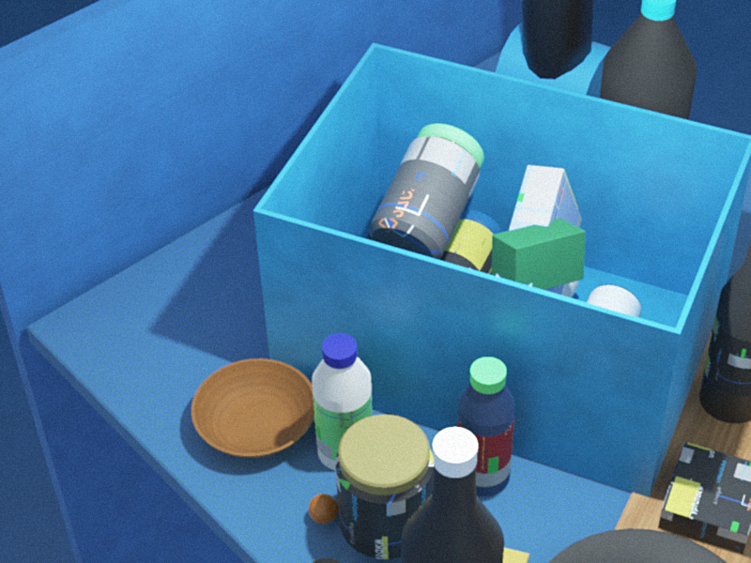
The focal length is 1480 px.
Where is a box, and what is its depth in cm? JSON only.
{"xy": [710, 498], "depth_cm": 129.8}
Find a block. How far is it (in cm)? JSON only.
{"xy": [540, 254], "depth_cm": 131.0}
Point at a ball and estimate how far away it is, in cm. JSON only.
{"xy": [323, 509], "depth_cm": 130.9}
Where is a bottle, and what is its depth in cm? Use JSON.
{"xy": [339, 394], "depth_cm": 129.2}
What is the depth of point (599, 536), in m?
1.288
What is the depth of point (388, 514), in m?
1.245
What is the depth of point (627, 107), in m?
1.377
